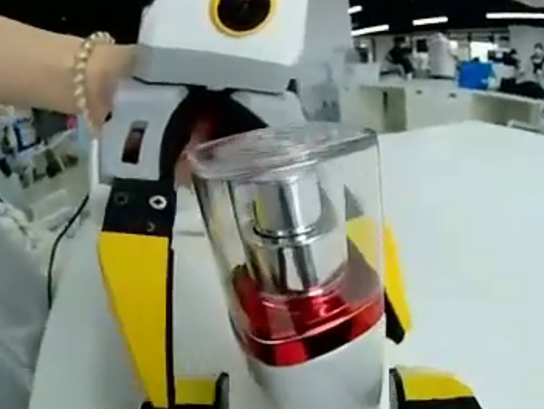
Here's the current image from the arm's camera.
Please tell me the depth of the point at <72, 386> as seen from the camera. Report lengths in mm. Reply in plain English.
From the lens, the point at <72, 386> is about 208 millimeters away.
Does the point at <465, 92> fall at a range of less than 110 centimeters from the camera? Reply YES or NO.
NO
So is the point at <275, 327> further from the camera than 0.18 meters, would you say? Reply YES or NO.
NO
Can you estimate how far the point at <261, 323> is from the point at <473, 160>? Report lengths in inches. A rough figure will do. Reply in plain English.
The straight-line distance between the point at <473, 160> and the point at <261, 323> is 25 inches.
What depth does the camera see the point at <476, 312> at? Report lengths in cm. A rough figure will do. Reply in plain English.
From the lens, the point at <476, 312> is about 21 centimeters away.
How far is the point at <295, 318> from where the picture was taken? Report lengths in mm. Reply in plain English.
The point at <295, 318> has a depth from the camera of 72 millimeters.
